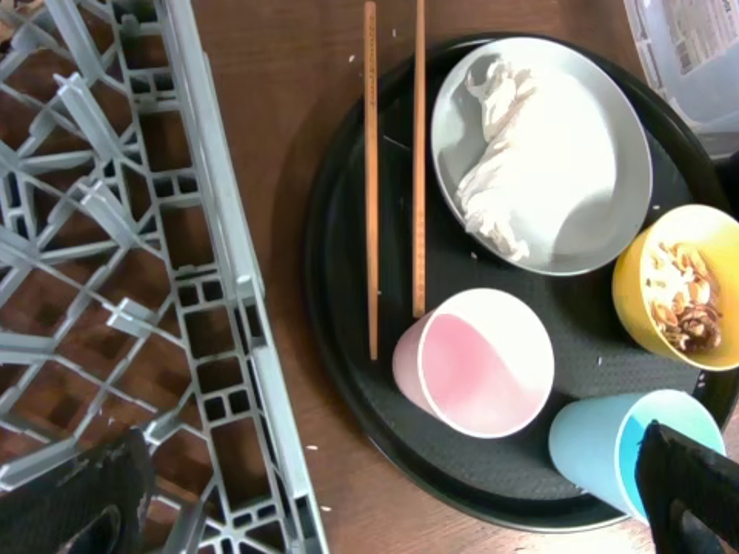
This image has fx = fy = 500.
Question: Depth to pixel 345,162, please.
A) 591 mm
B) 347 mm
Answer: B

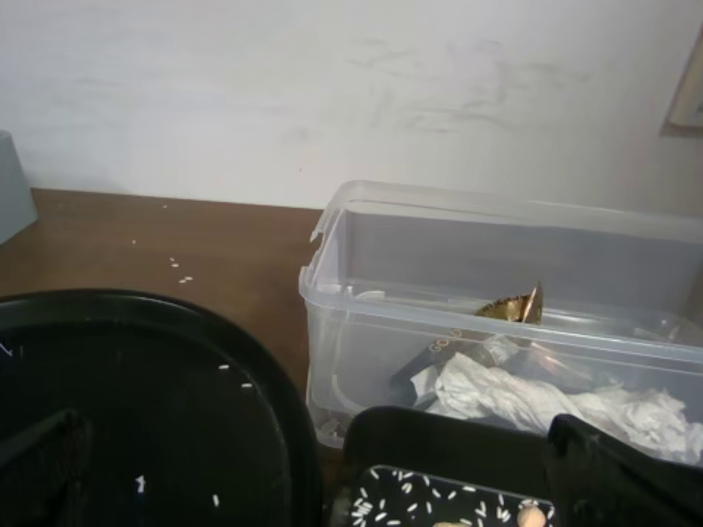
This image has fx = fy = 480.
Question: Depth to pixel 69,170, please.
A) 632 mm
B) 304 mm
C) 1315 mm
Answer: A

